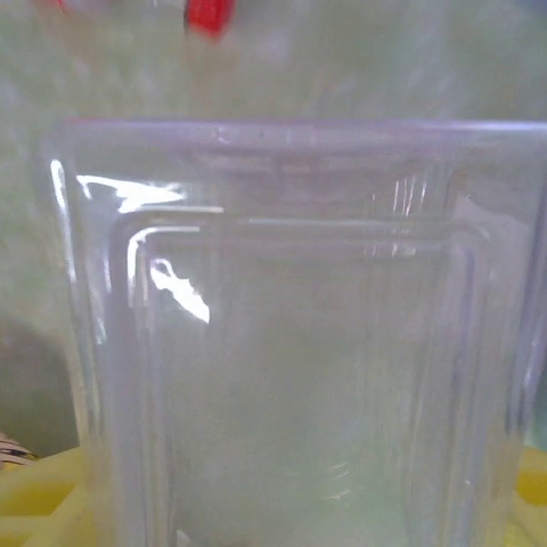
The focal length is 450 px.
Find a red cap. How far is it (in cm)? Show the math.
Position in the image: (211, 17)
Edge pixels: (185, 18), (229, 18)
Apparent size = 229 − 185 = 44 px
Actual size ≈ 2.5 cm
Depth = focal length × actual size ÷ apparent size = 450 × 2.5 ÷ 44 = 25.6 cm
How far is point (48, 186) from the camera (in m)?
0.261
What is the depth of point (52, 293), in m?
0.256
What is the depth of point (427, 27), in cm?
28.7
